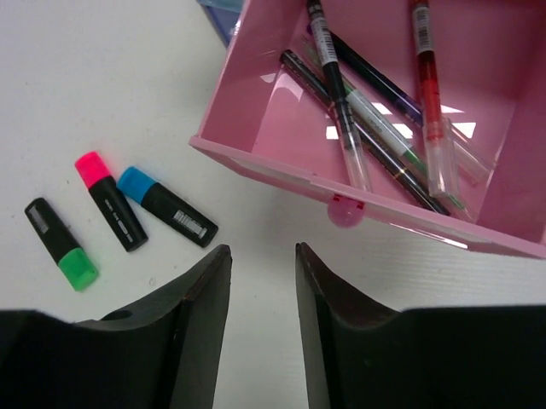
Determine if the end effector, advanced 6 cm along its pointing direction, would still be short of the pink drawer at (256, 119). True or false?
True
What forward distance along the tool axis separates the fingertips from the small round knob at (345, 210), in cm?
2.1 cm
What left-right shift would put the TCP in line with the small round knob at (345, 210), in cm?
3.9 cm to the right
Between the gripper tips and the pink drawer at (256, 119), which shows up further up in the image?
The pink drawer at (256, 119)
